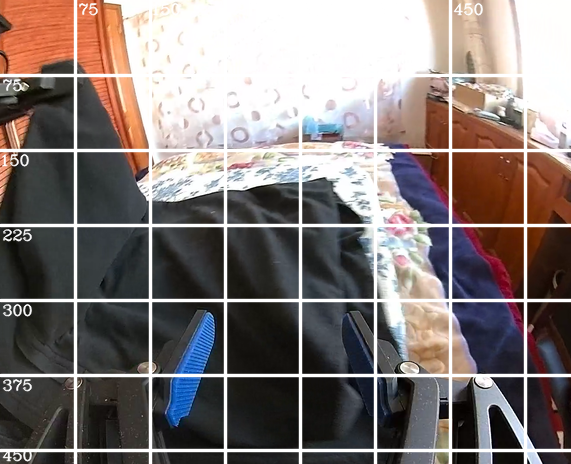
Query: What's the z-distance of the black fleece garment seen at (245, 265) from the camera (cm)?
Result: 21
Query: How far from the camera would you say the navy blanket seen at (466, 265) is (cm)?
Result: 55
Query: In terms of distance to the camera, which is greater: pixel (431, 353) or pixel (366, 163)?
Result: pixel (366, 163)
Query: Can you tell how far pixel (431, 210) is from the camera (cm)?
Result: 77
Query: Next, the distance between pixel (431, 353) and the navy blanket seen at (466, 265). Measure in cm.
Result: 29
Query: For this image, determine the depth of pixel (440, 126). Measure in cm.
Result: 155
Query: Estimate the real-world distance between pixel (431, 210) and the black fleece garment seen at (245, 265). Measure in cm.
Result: 75
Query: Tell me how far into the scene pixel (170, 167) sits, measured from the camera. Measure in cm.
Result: 136
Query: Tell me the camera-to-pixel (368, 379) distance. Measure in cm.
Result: 7
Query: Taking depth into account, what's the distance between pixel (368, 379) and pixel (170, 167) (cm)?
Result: 150
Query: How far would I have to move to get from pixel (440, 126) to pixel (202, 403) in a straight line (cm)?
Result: 200
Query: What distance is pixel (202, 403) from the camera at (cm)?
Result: 13
